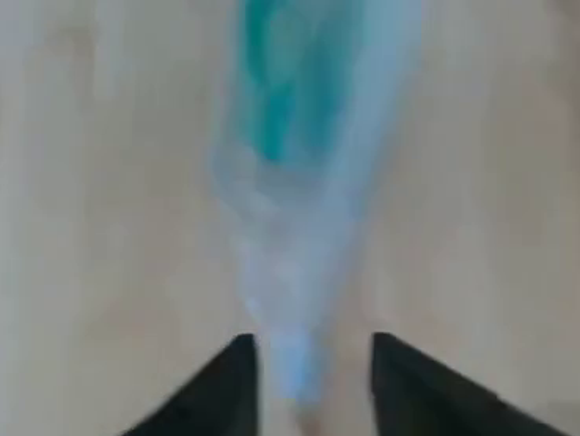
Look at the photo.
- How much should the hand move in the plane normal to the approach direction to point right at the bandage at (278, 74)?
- left: 0.7 centimetres; up: 6.0 centimetres
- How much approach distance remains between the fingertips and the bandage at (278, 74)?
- 15.8 centimetres
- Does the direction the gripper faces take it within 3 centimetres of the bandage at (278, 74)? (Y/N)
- N
